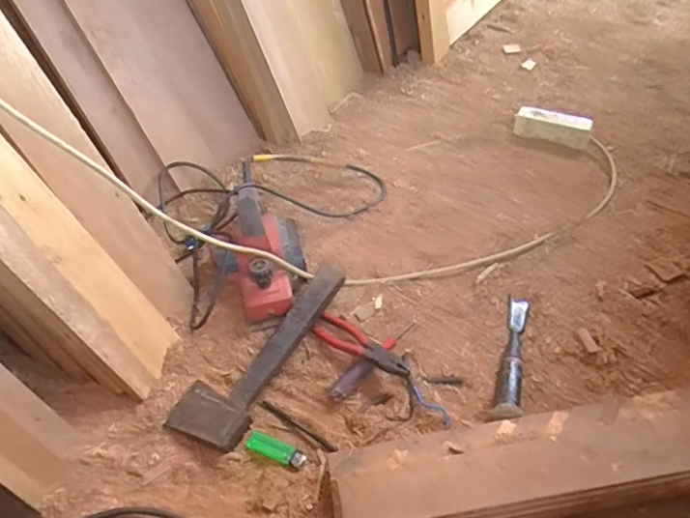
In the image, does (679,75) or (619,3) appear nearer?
(679,75)

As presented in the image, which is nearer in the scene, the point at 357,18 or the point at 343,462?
the point at 343,462

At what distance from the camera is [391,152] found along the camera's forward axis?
1206 millimetres

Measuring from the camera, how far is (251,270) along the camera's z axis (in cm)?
85.7

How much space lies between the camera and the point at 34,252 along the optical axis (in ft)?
2.237

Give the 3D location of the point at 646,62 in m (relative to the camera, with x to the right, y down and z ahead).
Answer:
(0.814, -0.532, 1.462)

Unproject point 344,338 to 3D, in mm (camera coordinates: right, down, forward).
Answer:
(-1, 125, 844)

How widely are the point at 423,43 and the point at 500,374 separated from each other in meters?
1.006

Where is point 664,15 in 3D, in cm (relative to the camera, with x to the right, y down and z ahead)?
(98.6, -75.0, 166.9)

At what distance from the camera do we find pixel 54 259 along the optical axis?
27.47 inches

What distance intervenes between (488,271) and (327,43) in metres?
0.858

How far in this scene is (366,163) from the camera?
1184mm

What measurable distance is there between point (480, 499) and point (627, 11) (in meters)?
1.691

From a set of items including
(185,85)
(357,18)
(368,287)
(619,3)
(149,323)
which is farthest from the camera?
(619,3)

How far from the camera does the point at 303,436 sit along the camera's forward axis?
0.746 m

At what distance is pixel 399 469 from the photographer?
663 millimetres

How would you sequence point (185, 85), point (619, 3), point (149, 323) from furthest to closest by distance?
point (619, 3) → point (185, 85) → point (149, 323)

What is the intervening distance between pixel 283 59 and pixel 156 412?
84.3 cm

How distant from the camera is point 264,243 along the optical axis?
900mm

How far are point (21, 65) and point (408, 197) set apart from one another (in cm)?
68.4

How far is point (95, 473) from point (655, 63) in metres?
1.600

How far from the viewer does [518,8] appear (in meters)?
1.781

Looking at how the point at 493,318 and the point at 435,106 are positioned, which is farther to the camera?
the point at 435,106
